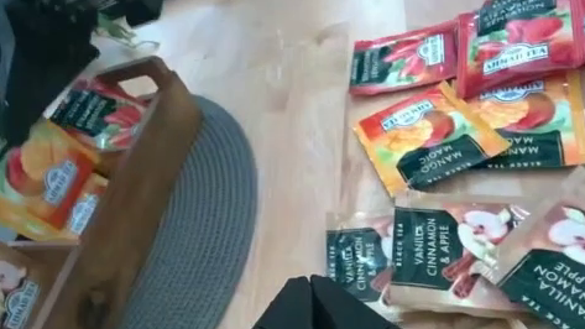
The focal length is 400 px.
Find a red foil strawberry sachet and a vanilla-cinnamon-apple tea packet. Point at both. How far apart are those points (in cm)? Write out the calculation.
Red foil strawberry sachet: pixel (408, 59), depth ≈ 28.0 cm
Vanilla-cinnamon-apple tea packet: pixel (576, 261), depth ≈ 16.1 cm
Difference across the image ≈ 13.1 cm
Depth difference = 28.0 − 16.1 = 11.9 cm
Distance = √(difference across the image² + depth difference²) = √(13.1² + 11.9²) = 17.7 cm
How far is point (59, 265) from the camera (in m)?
0.27
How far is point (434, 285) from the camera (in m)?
0.18
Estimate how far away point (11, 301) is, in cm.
24.7
